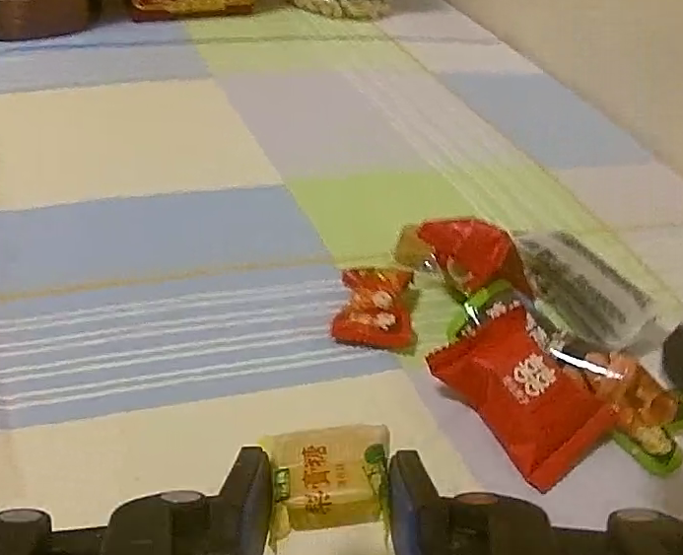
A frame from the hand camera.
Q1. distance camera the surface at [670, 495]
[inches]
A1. around 10.5 in

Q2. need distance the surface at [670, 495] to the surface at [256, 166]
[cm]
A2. around 28.1 cm

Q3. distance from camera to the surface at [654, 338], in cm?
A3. around 34.5 cm

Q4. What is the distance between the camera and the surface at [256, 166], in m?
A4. around 0.418 m

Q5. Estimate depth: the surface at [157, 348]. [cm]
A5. around 29.5 cm

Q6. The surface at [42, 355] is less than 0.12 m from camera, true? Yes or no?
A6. no

